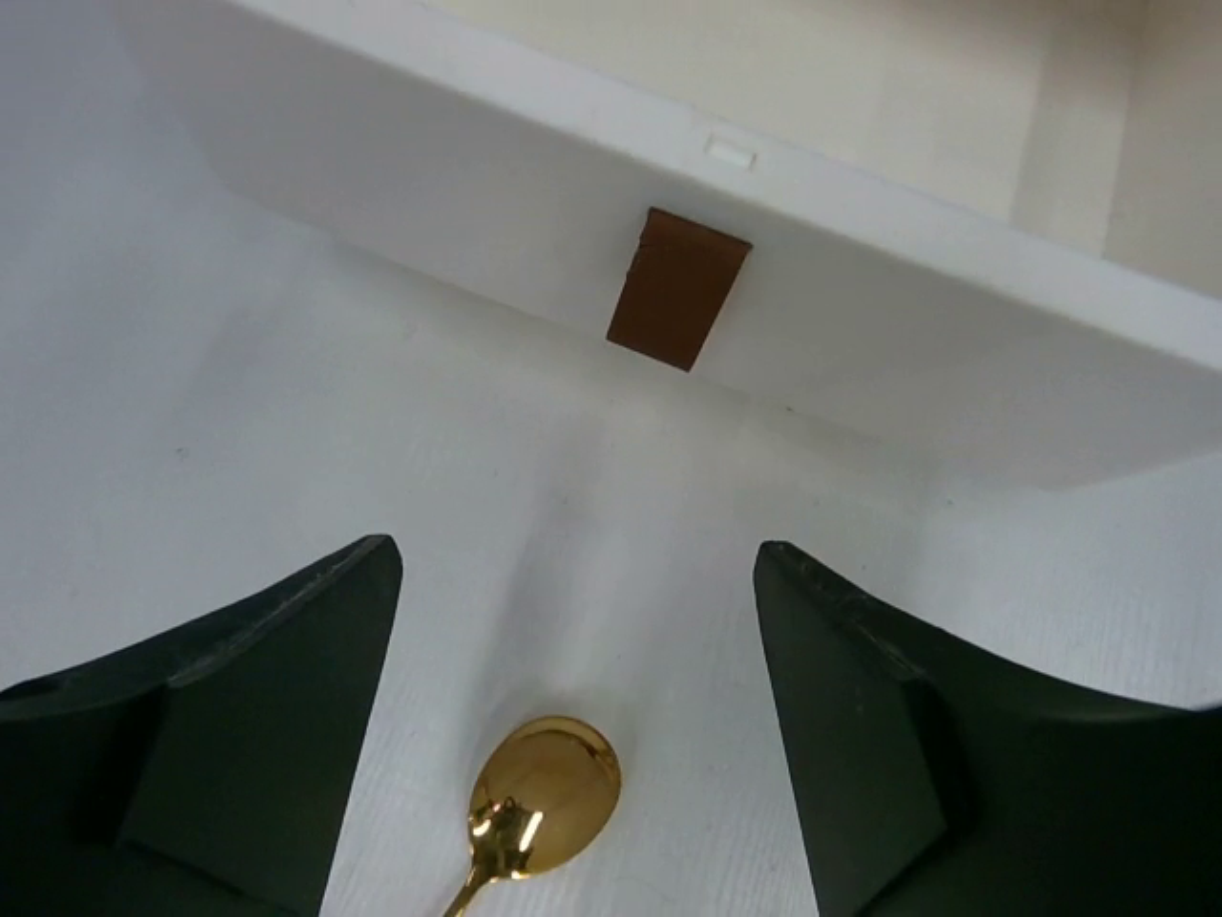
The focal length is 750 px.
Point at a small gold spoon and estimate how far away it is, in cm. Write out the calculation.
Position in the image: (545, 793)
Endpoints: (478, 780), (562, 864)
Size in the image = √((562 − 478)² + (864 − 780)²) = 119 px
Physical size ≈ 3.5 cm
Depth = focal length × physical size / size in the image = 750 × 3.5 / 119 = 22.1 cm
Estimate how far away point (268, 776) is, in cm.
9.5
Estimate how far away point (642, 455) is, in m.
0.264
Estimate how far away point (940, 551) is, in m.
0.270
